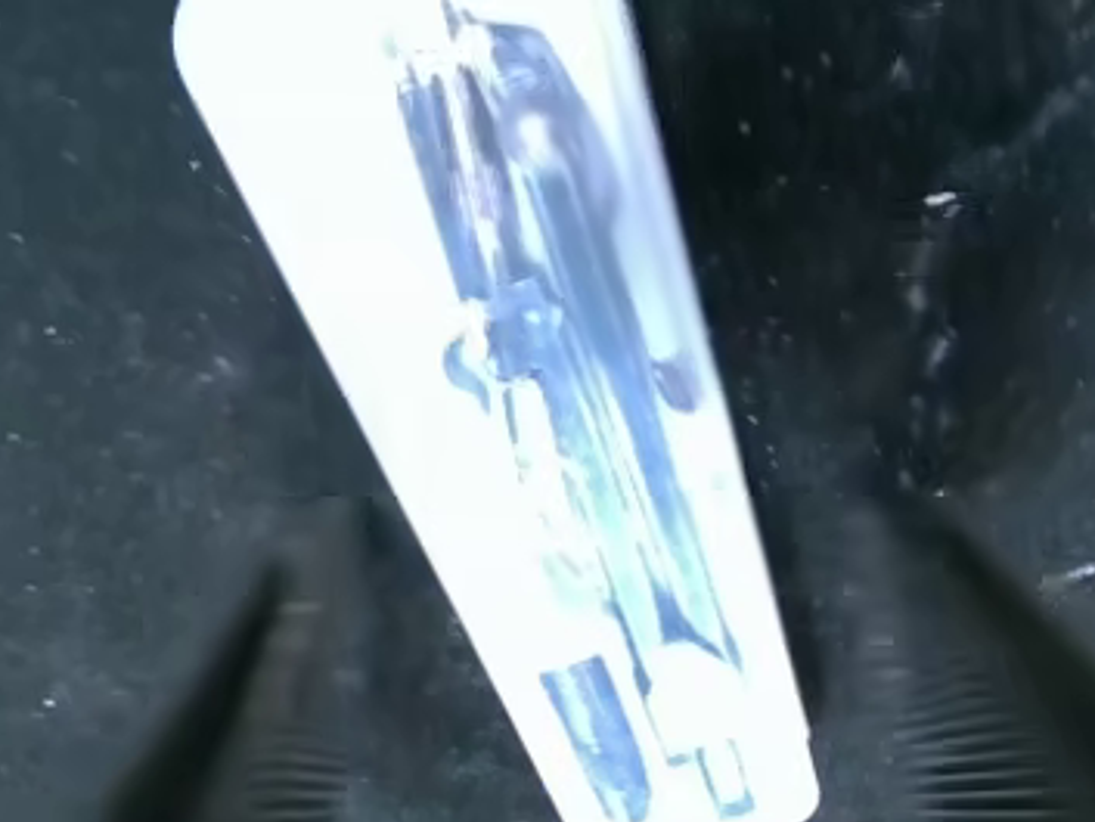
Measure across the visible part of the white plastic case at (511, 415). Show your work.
Actual size ≈ 3.6 cm
Edges: (384, 479), (698, 322)
Apparent size = √((698 − 384)² + (479 − 322)²) = 351 px
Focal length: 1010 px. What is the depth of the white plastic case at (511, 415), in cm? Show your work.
Depth = focal length × actual size ÷ apparent size = 1010 × 3.6 ÷ 351 = 10.4 cm
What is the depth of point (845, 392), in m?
0.118
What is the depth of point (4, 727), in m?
0.135
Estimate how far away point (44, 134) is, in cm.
9.2
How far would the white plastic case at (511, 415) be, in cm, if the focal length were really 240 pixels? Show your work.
Depth = focal length × actual size ÷ apparent size = 240 × 3.6 ÷ 351 = 2.5 cm
